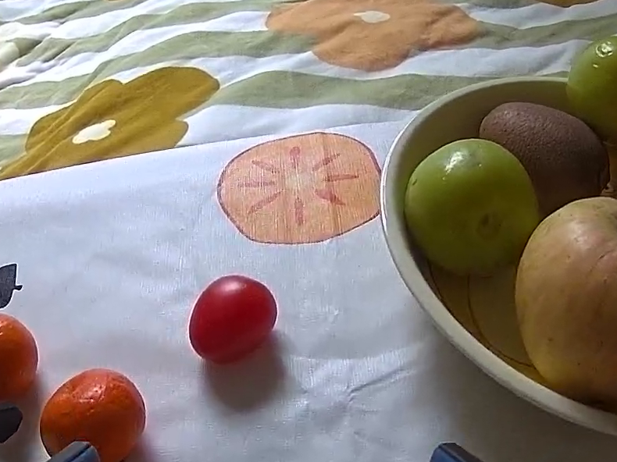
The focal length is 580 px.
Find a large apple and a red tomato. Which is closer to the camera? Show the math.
Large apple: pixel (616, 302), depth ≈ 14.3 cm
Red tomato: pixel (233, 318), depth ≈ 21.5 cm
Comparison: 14.3 < 21.5
Closer: large apple
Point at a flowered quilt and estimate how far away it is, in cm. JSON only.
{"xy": [136, 37], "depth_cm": 79.1}
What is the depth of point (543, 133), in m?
0.227
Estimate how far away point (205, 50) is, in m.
0.718
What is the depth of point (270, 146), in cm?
30.6
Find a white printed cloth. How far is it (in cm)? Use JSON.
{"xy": [315, 396], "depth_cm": 21.3}
